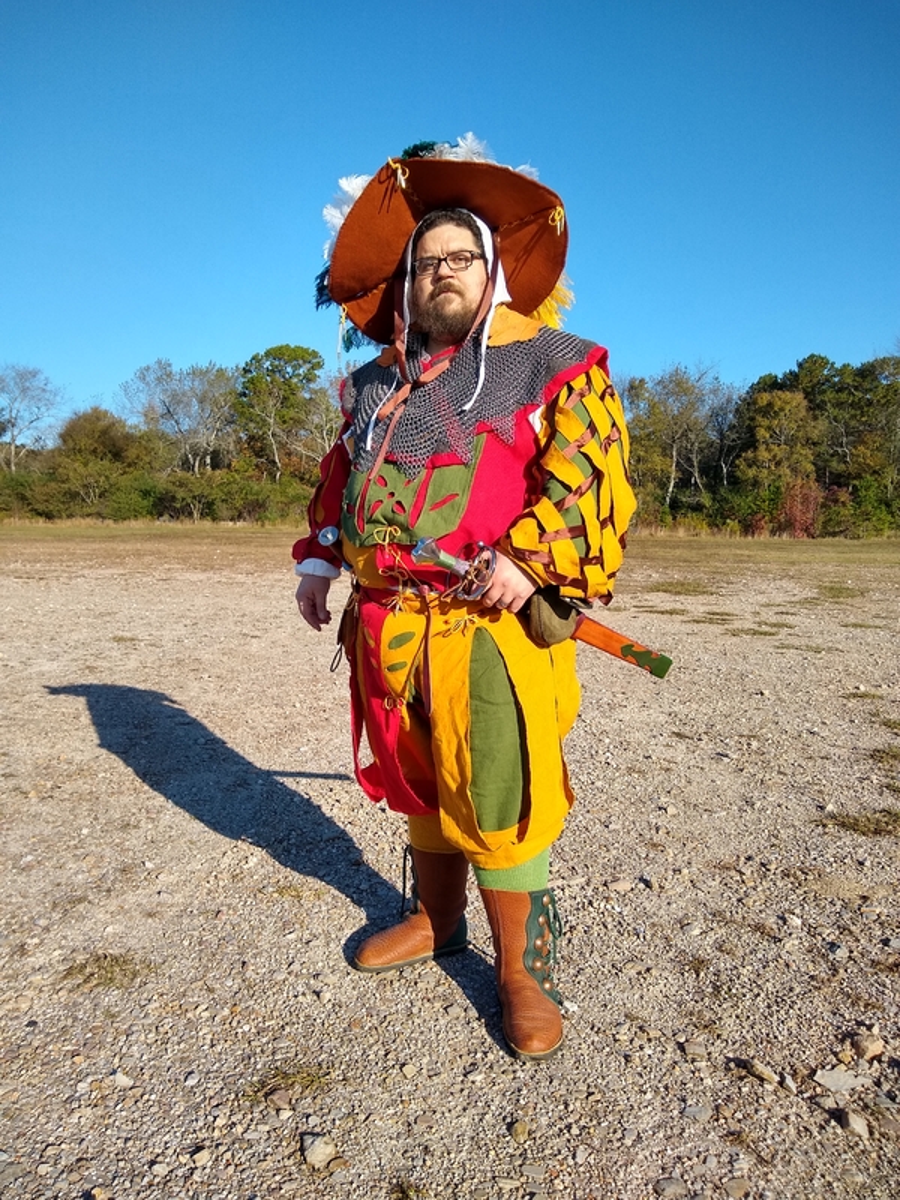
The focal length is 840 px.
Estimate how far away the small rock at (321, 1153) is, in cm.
178.8
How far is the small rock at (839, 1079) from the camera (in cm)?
200.8
